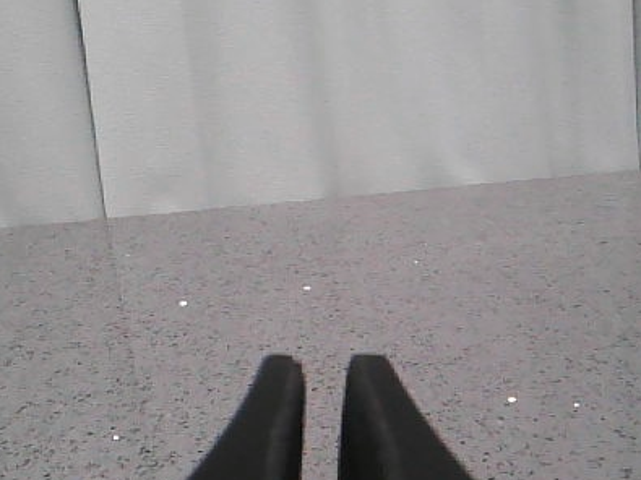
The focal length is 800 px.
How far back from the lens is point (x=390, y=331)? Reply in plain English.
About 40.6 centimeters from the camera.

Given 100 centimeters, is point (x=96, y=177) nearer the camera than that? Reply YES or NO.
YES

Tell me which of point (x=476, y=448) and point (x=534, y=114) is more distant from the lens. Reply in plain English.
Point (x=534, y=114) is further away.

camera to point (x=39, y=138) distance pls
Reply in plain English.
I'd say 61.7 centimeters.

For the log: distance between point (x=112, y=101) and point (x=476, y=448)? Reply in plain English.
It's about 41.4 centimeters.

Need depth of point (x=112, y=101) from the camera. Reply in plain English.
Approximately 60.8 centimeters.

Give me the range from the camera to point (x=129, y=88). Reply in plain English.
Roughly 60.5 centimeters from the viewpoint.

